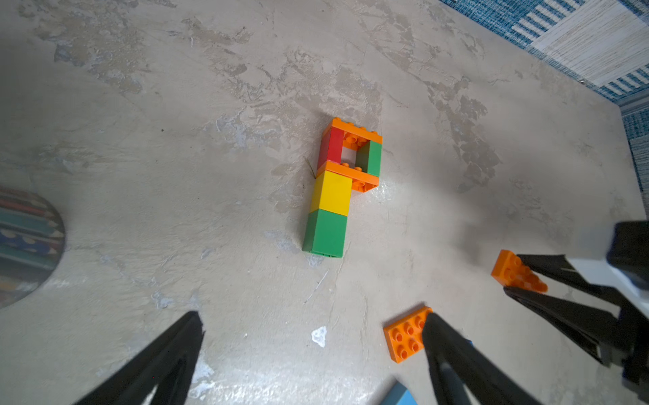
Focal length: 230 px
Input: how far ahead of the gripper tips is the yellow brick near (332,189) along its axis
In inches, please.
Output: approx. 5.7 inches
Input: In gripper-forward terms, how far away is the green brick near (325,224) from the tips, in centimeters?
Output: approx. 12.2 centimeters
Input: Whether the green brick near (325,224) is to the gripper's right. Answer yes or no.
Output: yes
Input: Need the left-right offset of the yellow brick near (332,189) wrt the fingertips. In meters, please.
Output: 0.019 meters to the right
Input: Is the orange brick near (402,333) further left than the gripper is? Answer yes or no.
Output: no
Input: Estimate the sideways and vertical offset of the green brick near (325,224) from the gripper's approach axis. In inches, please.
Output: 0.4 inches to the right and 1.3 inches down
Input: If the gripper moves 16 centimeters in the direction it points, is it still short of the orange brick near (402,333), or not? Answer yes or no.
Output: no
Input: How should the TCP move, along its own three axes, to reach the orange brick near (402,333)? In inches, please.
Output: 3.7 inches to the right, 5.6 inches down and 3.5 inches forward
